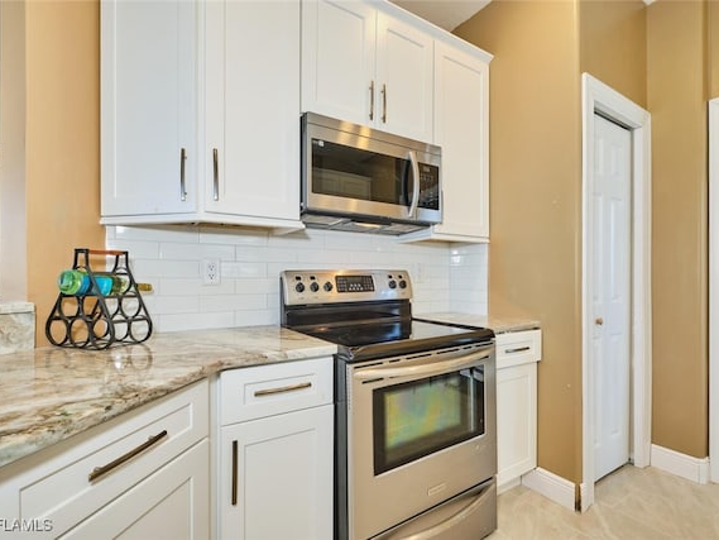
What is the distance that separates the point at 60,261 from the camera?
55.9 inches

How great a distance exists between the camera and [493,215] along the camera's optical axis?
2324 mm

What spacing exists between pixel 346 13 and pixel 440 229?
1130 mm

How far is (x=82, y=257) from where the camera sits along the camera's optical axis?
58.6 inches

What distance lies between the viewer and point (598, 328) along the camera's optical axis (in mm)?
2135

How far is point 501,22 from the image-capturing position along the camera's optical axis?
2281 mm

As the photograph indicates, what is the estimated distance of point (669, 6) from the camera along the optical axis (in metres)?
2.28

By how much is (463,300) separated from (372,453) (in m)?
1.35

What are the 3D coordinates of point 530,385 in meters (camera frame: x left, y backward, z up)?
(-0.89, -2.03, -0.60)

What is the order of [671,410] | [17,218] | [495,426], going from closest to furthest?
[17,218]
[495,426]
[671,410]

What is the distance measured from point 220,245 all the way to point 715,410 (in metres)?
2.75

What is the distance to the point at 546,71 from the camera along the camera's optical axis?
204 centimetres

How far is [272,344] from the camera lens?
1.43 m

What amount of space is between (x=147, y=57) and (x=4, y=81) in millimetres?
459

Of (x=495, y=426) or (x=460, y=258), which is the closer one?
(x=495, y=426)

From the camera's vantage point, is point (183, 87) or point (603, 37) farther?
point (603, 37)

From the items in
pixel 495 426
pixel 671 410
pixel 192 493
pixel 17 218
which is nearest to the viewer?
pixel 192 493

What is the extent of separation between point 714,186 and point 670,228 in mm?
289

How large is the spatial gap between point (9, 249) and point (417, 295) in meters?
1.93

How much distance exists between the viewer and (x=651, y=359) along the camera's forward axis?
7.68 ft

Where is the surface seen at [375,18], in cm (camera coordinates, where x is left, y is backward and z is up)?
(-8, -190, 121)

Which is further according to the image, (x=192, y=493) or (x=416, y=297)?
(x=416, y=297)

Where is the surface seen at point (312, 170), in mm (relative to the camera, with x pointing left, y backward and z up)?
(197, -1681, 424)
